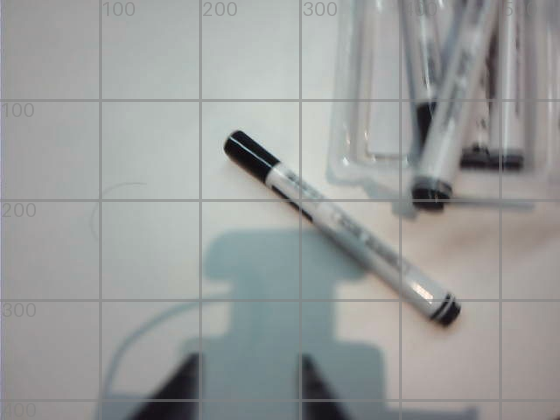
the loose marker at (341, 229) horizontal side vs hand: Right
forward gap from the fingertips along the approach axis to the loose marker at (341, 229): 10.1 cm
